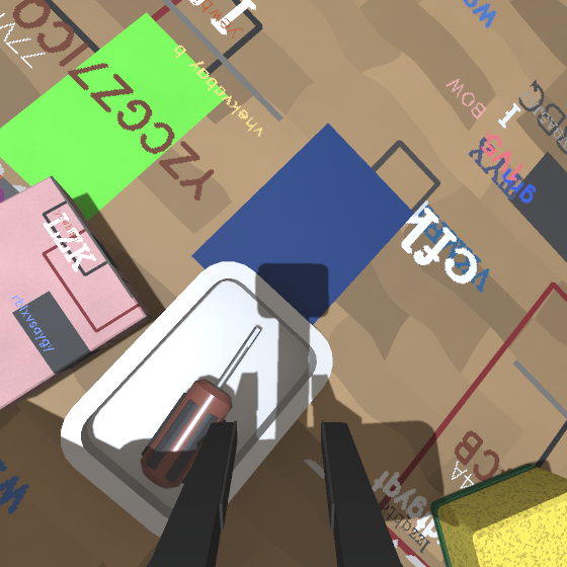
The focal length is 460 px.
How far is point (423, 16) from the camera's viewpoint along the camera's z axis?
0.267 meters

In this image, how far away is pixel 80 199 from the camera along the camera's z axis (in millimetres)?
218

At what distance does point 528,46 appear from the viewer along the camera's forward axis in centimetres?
28.1

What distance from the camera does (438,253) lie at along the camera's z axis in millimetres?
256

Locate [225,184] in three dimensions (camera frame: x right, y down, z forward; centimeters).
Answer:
(-3.0, -5.0, 23.3)

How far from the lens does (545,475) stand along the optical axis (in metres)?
0.238

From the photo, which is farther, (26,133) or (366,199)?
(366,199)

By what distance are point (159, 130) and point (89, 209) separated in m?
0.052

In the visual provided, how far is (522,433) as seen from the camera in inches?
10.11

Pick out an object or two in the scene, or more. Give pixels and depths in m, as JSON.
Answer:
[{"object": "screwdriver", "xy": [189, 426], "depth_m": 0.196}, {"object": "tray", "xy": [187, 357], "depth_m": 0.219}, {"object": "box", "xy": [55, 292], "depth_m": 0.179}]

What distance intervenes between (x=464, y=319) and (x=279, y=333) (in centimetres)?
10.6

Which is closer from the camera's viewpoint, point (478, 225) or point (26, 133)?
point (26, 133)

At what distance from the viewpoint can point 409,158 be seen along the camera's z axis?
257mm

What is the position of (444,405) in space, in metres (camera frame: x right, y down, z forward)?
(0.088, 0.066, 0.248)

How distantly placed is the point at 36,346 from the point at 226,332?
82 mm

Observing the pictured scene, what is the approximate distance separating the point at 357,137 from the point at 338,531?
0.206m

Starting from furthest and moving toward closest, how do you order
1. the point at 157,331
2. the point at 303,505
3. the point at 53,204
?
the point at 303,505
the point at 157,331
the point at 53,204

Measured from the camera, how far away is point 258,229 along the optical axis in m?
0.235
